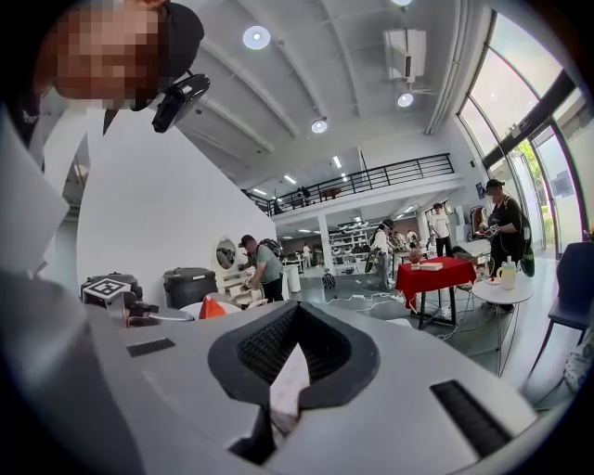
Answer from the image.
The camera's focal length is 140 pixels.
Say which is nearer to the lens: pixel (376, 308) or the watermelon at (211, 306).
The watermelon at (211, 306)
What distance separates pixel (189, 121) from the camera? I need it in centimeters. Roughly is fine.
364 cm
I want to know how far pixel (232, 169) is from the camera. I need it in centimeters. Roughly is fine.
684 cm
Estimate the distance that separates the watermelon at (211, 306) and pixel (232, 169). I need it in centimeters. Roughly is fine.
832 cm
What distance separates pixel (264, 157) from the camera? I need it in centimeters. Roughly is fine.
648 cm
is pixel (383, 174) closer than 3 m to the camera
No
